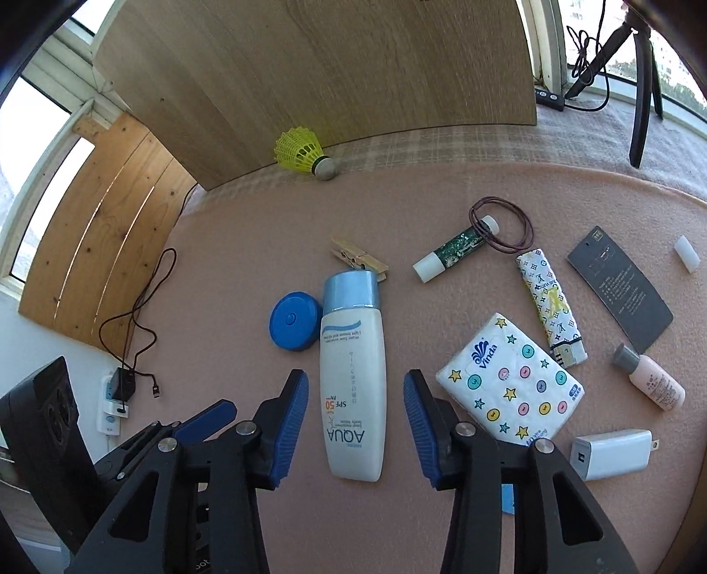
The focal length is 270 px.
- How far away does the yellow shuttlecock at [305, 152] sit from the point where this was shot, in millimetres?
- Roughly 272 millimetres from the viewpoint.
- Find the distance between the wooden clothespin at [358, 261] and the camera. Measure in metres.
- 0.212 metres.
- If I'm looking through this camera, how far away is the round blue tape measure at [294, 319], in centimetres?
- Around 21.8 centimetres.
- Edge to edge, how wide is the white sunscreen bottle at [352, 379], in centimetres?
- My estimate is 4.4 centimetres.
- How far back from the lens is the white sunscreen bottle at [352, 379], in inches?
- Looks like 6.5 inches.
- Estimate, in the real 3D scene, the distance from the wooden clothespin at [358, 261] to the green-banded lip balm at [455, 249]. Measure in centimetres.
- It comes to 7.6 centimetres.
